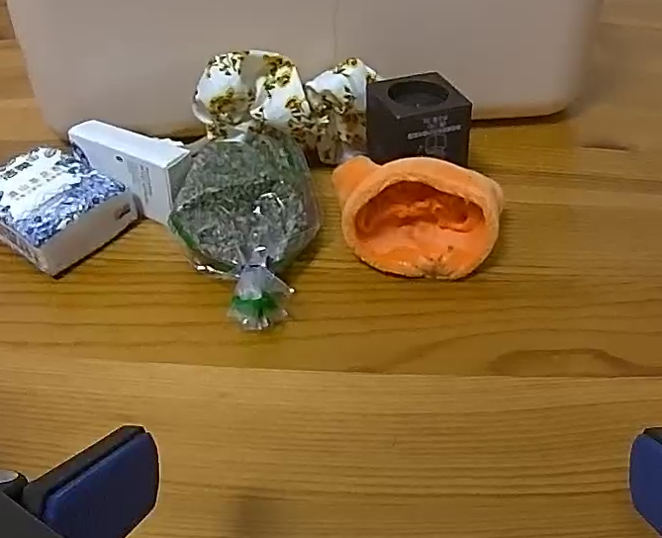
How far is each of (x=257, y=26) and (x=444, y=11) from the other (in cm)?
7.8

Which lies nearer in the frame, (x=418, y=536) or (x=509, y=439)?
(x=418, y=536)

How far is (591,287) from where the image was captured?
255mm

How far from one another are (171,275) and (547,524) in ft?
0.522

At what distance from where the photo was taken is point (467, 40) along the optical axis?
30.6 cm

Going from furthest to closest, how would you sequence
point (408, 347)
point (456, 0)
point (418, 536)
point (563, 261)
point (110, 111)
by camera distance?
point (110, 111) → point (456, 0) → point (563, 261) → point (408, 347) → point (418, 536)

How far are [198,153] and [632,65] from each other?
27.6 centimetres

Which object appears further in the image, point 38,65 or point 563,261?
point 38,65

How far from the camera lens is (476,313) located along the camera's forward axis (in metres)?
0.248

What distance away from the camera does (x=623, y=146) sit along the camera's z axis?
332 millimetres

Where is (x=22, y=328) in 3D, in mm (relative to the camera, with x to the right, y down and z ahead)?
(-112, 21, 251)

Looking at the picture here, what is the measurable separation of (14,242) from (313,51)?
145 mm

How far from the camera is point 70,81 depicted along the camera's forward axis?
1.026ft

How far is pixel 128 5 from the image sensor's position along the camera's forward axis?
28.5 cm

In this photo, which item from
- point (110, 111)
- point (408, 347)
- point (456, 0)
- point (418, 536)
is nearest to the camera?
point (418, 536)

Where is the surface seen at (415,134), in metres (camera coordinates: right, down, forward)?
(0.031, -0.050, 0.272)

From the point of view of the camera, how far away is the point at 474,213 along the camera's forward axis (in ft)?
0.845

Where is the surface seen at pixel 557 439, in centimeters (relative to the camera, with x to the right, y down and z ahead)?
(6.5, 5.0, 20.5)

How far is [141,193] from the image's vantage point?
0.946 feet

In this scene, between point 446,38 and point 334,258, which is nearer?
point 334,258

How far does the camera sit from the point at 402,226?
0.264 metres

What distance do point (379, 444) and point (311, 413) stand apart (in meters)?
0.023

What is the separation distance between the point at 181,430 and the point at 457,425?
82 mm
